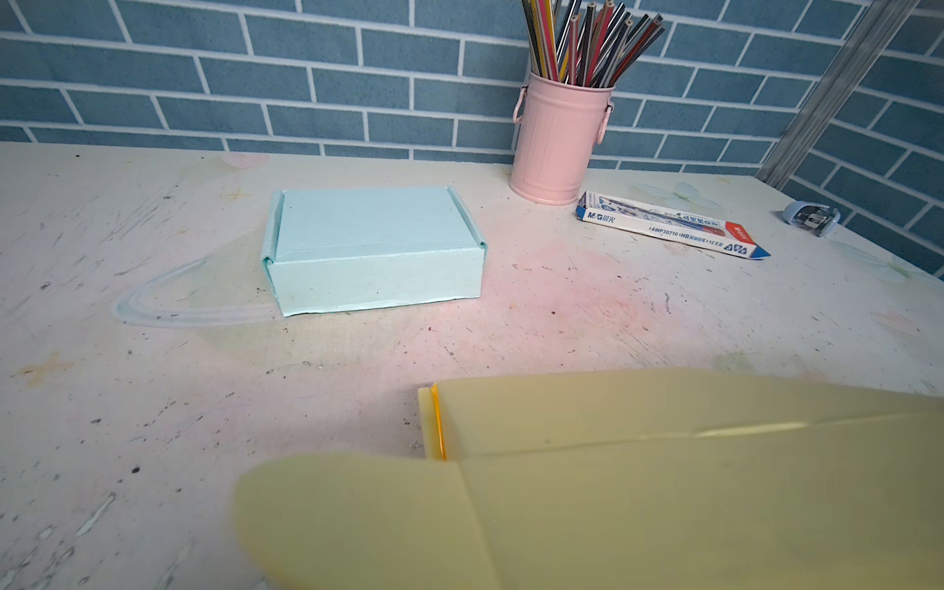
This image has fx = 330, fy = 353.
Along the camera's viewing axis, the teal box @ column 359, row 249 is 9.2 in out.
